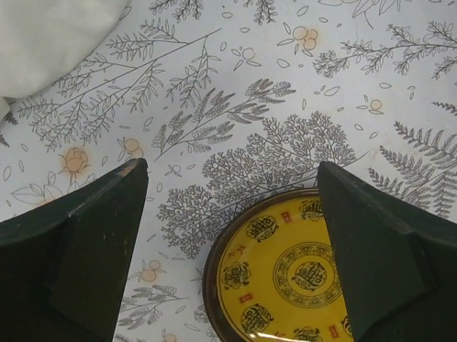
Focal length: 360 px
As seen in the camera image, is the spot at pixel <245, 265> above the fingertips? No
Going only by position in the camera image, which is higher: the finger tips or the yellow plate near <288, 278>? The finger tips
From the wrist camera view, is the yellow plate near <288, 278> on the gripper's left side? No
